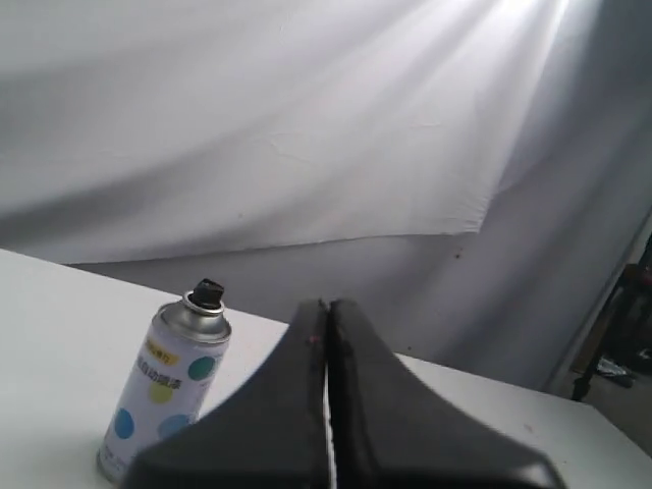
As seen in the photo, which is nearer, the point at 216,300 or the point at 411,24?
the point at 216,300

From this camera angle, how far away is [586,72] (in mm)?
1034

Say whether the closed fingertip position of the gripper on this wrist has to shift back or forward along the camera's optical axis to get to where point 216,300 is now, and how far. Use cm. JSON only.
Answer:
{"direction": "forward", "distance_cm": 25.2}

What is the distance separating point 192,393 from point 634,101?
1114mm

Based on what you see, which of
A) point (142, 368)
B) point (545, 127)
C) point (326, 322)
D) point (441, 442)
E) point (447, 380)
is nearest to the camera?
point (441, 442)

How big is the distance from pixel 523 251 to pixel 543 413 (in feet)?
1.385

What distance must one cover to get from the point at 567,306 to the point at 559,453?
0.617m

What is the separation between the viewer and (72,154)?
0.830m

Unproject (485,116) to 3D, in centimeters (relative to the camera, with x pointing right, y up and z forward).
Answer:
(32.1, 21.0, 100.3)

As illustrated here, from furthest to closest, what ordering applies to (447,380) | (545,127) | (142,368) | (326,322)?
1. (545,127)
2. (447,380)
3. (142,368)
4. (326,322)

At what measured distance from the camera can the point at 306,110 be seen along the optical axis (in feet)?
2.986

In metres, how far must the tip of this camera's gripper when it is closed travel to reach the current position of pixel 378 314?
1.029

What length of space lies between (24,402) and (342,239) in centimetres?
67.8

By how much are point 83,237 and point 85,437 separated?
553mm

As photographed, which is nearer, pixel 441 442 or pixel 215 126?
pixel 441 442

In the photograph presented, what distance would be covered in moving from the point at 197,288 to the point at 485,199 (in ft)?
2.702

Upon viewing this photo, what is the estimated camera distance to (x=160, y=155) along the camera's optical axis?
2.845 feet

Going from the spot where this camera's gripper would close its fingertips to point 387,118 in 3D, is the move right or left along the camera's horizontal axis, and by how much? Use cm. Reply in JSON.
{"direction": "right", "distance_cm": 11.9}

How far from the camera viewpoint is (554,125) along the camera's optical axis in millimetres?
1056

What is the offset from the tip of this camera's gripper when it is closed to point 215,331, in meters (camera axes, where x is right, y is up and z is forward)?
(-0.081, -0.048, 0.247)

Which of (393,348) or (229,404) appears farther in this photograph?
(393,348)

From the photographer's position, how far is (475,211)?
106.7 centimetres

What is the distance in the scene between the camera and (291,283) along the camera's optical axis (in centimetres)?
103.9

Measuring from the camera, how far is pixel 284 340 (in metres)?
0.095

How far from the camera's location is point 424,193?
1026 mm

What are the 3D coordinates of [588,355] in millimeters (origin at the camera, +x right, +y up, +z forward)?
(662, -334, 1270)

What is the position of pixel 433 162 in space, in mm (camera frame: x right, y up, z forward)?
(219, 119, 1008)
